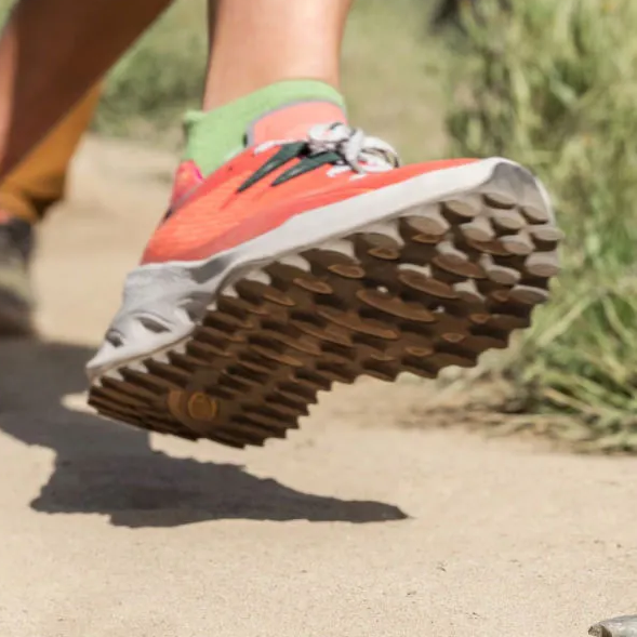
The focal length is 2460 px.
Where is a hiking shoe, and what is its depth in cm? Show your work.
Position in the image: (318, 279)
Edge pixels: (89, 365), (547, 201)
Size in the image = sqrt((547 - 89)^2 + (365 - 201)^2) = 486 px
Physical size ≈ 25.1 cm
Distance = focal length * physical size / size in the image = 2460 * 25.1 / 486 = 127.0 cm
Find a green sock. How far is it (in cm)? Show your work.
Position in the image: (238, 117)
Edge pixels: (185, 149), (326, 82)
Size in the image = sqrt((326 - 185)^2 + (149 - 82)^2) = 156 px
Physical size ≈ 8.7 cm
Distance = focal length * physical size / size in the image = 2460 * 8.7 / 156 = 137.2 cm
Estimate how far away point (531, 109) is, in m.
1.990
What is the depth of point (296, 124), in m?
1.339
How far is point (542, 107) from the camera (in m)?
1.990
